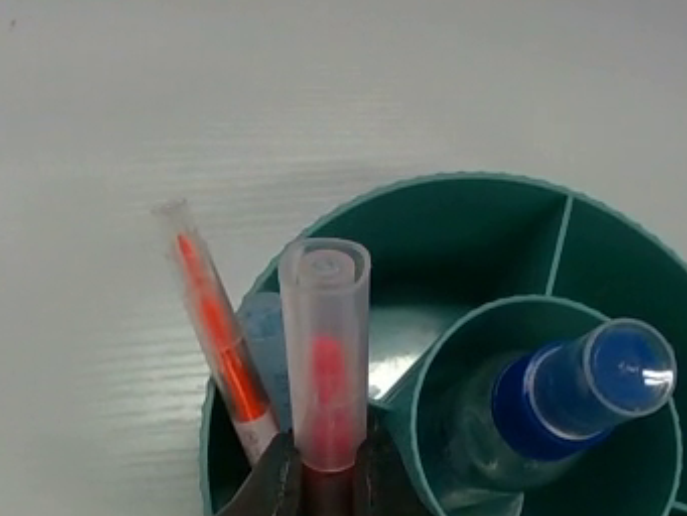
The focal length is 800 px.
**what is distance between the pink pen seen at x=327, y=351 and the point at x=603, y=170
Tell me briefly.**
approx 10 in

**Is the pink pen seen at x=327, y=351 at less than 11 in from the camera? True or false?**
true

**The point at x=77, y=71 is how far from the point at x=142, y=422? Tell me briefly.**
5 in

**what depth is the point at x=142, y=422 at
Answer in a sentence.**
I'd say 11 in.

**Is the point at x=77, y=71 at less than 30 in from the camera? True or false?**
true

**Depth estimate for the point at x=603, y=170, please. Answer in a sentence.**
That's 13 in.

